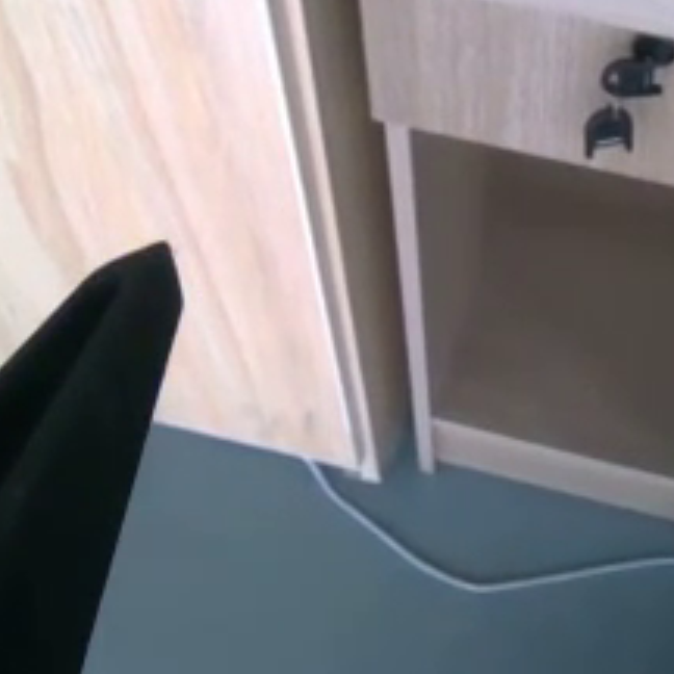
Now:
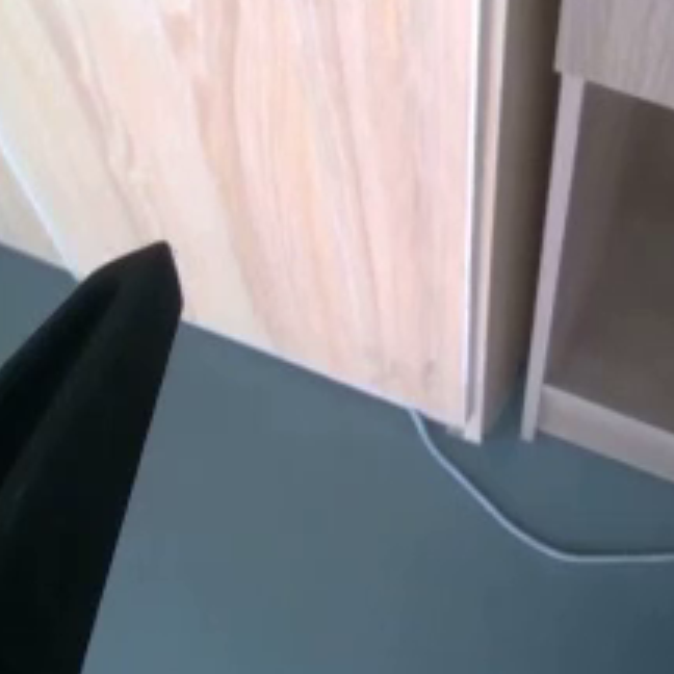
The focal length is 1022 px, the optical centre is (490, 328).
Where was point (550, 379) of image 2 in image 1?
[438, 413]
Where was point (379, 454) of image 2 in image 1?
[277, 506]
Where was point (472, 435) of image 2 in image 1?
[370, 475]
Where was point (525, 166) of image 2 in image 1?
[369, 212]
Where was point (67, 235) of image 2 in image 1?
out of view
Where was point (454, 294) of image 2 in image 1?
[317, 348]
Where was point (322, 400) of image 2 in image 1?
[214, 458]
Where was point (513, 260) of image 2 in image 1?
[376, 303]
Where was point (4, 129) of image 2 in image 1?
out of view
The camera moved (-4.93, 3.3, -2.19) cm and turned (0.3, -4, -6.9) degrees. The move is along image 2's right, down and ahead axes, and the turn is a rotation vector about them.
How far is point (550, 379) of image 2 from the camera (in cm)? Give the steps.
Match in image 1: (438, 413)
Lens distortion: small
With the camera's turn undone = (438, 413) rotated by (-0.3, 4, 6.9) degrees = (499, 416)
Parallax in x = 499 - 550 = -51 px
Pixels from centre = 499 - 490 = 9 px
Depth = (focal length · move right - pixels from centre · move ahead) / parallax = (1022 · (-4.93) - 9 · (-2.19)) / (-51) = (-5038.46 - (-19.71)) / (-51) = -5018.75 / (-51) = 98.4 cm
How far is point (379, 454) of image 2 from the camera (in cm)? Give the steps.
Match in image 1: (277, 506)
Lens distortion: small
With the camera's turn undone = (277, 506) rotated by (-0.3, 4, 6.9) degrees = (330, 487)
Parallax in x = 330 - 379 = -49 px
Pixels from centre = 330 - 490 = -160 px
Depth = (focal length · move right - pixels from centre · move ahead) / parallax = (1022 · (-4.93) - (-160) · (-2.19)) / (-49) = (-5038.46 - 350.4) / (-49) = -5388.86 / (-49) = 110.0 cm
